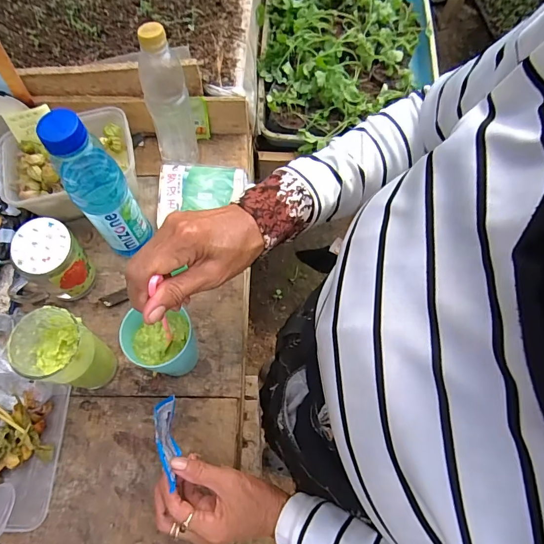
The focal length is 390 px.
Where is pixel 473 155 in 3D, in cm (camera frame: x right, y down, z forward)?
(10.7, -6.1, 22.2)

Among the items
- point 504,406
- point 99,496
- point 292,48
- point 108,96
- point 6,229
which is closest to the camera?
point 504,406

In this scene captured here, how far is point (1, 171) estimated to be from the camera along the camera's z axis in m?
0.49

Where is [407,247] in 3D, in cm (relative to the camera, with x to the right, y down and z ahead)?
(7.8, -1.3, 23.6)

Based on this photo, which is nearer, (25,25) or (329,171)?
(329,171)

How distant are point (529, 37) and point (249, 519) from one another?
42.0 cm

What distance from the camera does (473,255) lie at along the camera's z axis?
204 millimetres

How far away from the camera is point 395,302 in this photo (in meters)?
0.23

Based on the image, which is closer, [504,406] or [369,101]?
[504,406]

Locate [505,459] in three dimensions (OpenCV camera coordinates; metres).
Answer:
(0.104, 0.086, 0.178)

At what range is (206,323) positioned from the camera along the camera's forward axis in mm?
485

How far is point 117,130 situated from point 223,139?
164 millimetres

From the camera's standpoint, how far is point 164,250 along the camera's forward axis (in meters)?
0.26

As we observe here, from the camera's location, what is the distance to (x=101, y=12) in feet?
2.11

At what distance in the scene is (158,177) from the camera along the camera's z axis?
578 millimetres

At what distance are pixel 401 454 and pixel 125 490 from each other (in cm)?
33.6

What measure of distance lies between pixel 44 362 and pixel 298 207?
0.30 metres

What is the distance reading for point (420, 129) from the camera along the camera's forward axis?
0.36 metres

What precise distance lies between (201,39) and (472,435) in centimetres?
63.7

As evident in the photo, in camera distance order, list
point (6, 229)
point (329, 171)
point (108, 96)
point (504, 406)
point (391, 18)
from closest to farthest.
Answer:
point (504, 406)
point (329, 171)
point (6, 229)
point (108, 96)
point (391, 18)

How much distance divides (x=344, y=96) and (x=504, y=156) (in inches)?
19.37

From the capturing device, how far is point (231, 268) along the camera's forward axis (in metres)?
0.29
